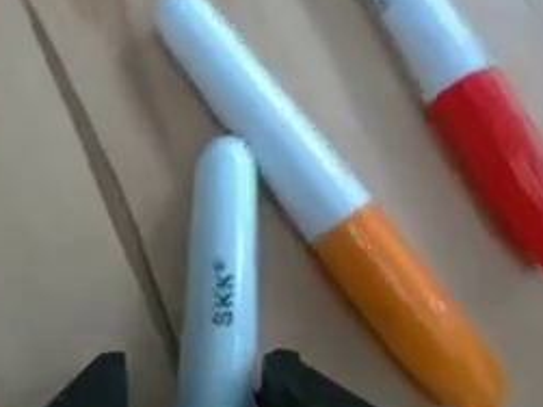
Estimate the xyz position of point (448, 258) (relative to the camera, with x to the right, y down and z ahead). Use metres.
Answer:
(0.031, 0.010, 0.133)

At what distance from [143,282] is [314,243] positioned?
2.9cm

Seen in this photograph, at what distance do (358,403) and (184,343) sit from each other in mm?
29

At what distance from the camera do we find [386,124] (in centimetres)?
13.8

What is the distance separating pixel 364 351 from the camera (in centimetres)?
12.1

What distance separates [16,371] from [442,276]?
75 mm

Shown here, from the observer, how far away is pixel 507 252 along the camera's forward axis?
0.136 m

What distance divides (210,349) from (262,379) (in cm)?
1.0

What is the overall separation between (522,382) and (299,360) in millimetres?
45

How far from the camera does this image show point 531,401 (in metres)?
0.128

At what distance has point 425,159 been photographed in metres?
0.138

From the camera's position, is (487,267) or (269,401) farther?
(487,267)

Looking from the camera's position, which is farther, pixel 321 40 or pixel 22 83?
pixel 321 40

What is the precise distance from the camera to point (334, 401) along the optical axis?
91 mm

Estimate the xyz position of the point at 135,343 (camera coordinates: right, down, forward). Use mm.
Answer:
(-22, 22, 110)

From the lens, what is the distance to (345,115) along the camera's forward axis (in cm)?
13.6

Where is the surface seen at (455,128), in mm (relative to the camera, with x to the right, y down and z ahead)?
(32, -13, 135)

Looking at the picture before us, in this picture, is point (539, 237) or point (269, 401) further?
point (539, 237)

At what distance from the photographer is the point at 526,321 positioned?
13.3 cm

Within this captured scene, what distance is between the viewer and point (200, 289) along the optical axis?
109mm
